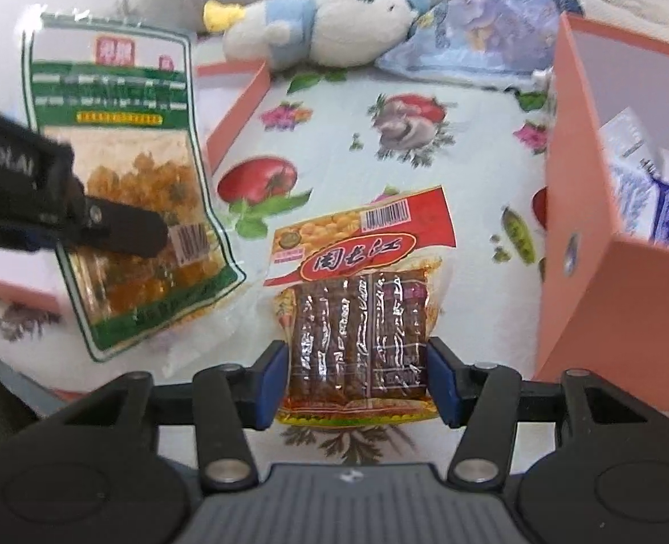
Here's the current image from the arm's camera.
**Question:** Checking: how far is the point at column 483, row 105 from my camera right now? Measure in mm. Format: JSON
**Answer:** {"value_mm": 391}

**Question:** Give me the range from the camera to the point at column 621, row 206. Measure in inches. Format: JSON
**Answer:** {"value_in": 9}

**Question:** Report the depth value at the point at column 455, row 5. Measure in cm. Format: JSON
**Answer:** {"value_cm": 40}

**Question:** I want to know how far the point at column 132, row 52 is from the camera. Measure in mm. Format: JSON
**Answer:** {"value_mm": 160}

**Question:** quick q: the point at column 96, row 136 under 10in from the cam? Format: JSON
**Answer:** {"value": true}

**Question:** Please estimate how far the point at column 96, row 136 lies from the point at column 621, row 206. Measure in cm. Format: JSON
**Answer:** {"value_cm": 29}

